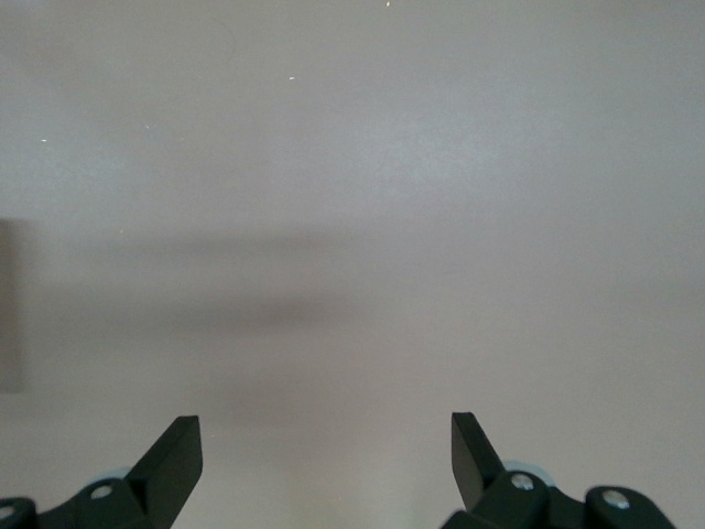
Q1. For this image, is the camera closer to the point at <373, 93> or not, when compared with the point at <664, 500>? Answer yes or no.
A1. Yes

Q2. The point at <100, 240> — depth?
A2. Roughly 580 mm

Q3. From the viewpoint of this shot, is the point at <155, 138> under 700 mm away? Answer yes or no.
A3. Yes

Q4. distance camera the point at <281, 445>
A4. Roughly 636 mm

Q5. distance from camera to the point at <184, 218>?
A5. Roughly 573 mm

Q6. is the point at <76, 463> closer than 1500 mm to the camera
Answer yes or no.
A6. Yes

